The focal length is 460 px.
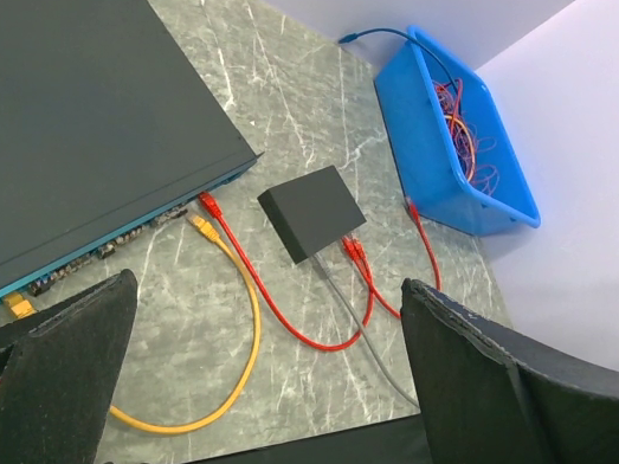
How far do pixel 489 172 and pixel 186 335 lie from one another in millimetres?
800

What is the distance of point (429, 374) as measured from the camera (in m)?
0.123

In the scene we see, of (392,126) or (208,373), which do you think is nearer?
(208,373)

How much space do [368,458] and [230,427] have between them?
0.190m

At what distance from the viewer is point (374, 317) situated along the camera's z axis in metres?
0.656

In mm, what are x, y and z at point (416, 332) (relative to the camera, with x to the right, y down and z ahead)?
(31, 29, 136)

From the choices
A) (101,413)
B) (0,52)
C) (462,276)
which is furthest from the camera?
(462,276)

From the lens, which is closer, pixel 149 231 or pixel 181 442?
pixel 181 442

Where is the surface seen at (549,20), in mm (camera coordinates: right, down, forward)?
(515, -453, 1010)

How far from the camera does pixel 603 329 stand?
0.866 m

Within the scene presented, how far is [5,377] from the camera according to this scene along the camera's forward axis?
7.8cm

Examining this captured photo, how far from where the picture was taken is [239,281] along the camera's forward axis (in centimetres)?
51.9

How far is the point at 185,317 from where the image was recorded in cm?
45.3

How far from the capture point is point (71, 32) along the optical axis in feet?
1.464

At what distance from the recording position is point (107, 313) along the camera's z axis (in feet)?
0.404

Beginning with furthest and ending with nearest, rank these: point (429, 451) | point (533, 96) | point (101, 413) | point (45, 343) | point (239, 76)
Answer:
point (533, 96), point (239, 76), point (429, 451), point (101, 413), point (45, 343)

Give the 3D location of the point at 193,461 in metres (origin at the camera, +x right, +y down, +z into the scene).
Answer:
(-0.103, 0.203, 0.404)

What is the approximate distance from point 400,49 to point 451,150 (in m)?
0.347

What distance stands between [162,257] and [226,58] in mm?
351

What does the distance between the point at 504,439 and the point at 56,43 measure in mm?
495

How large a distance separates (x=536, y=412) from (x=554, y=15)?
3.813ft

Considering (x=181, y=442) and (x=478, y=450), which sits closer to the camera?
(x=478, y=450)

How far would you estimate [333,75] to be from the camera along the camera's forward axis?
87.7cm
